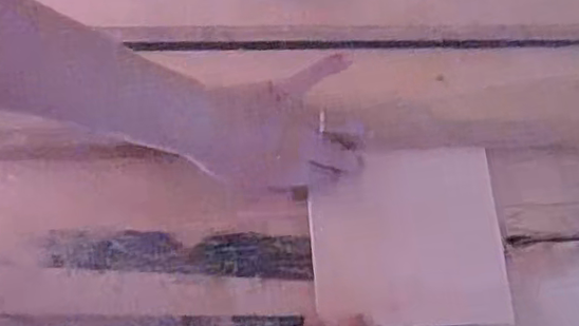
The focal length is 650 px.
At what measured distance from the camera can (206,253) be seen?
0.578 m

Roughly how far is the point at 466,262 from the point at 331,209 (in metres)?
0.130

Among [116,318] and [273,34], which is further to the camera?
[273,34]

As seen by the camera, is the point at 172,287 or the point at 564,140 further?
the point at 564,140

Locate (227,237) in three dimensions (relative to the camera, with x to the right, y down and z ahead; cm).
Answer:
(-5.5, 6.6, 58.3)

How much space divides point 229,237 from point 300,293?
3.08 inches

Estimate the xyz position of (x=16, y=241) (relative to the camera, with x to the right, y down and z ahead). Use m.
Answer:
(-0.237, 0.067, 0.564)

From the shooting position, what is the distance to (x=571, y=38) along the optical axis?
642mm

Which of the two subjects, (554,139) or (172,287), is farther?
(554,139)

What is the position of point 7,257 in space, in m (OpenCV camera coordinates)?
(-0.242, 0.081, 0.559)

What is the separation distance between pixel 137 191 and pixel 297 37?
207 millimetres

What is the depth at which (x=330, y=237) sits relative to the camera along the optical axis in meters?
0.592

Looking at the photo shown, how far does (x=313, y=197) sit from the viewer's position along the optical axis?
0.596m

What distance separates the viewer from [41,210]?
22.49 inches

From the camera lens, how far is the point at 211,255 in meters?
0.578

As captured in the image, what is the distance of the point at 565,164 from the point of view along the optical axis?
63.0 centimetres

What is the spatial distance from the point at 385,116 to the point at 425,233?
0.113m

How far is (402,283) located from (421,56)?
0.694 ft

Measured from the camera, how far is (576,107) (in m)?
0.638

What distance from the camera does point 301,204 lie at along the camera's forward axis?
0.594 metres

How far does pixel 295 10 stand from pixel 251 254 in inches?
9.43
